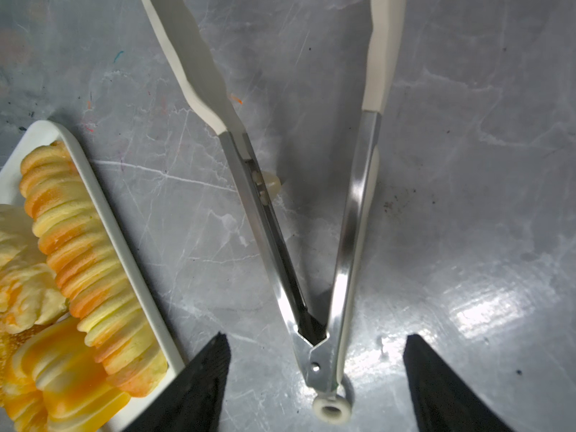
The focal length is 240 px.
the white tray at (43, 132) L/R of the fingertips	left
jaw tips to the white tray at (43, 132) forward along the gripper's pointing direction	156 millimeters
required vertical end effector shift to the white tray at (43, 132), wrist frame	up 48 millimeters
